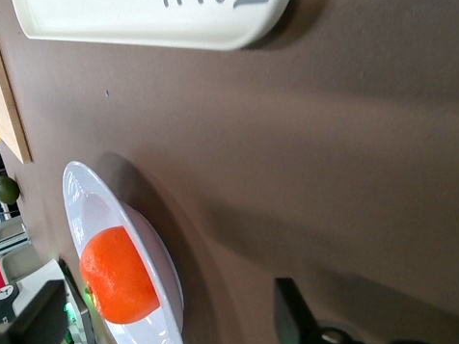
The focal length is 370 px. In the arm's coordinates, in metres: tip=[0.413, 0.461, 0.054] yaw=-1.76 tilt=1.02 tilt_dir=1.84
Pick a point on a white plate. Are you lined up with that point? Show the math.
White plate: at (149, 343)
Where the gripper would land, going straight down: (259, 237)
Gap right in the picture: about -0.101 m
Gap up in the picture: about -0.191 m
Picture right, in the arm's axes = (cos(yaw), sin(yaw)) = (cos(-1.76), sin(-1.76)) = (-0.188, -0.982)
Picture up, in the arm's axes = (-sin(yaw), cos(yaw)) = (0.982, -0.188)
Move = gap right * picture right + gap up * picture up = -0.101 * (-0.188, -0.982) + (-0.191) * (0.982, -0.188) = (-0.169, 0.135) m
New position = tip + move = (0.413, 0.461) + (-0.169, 0.135) = (0.244, 0.596) m
Length of the move = sqrt((-0.169)^2 + 0.135^2) = 0.216 m
Lined up (within 0.02 m)? 0.216 >= 0.02, so no
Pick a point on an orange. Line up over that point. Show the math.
Orange: at (113, 271)
Where the gripper would land, going straight down: (259, 237)
Gap right in the picture: about -0.089 m
Gap up in the picture: about -0.071 m
Picture right, in the arm's axes = (cos(yaw), sin(yaw)) = (cos(-1.76), sin(-1.76)) = (-0.188, -0.982)
Picture up, in the arm's axes = (-sin(yaw), cos(yaw)) = (0.982, -0.188)
Move = gap right * picture right + gap up * picture up = -0.089 * (-0.188, -0.982) + (-0.071) * (0.982, -0.188) = (-0.053, 0.101) m
New position = tip + move = (0.413, 0.461) + (-0.053, 0.101) = (0.360, 0.562) m
Length of the move = sqrt((-0.053)^2 + 0.101^2) = 0.114 m
Lined up before the move (within 0.02 m)? 0.114 >= 0.02, so no
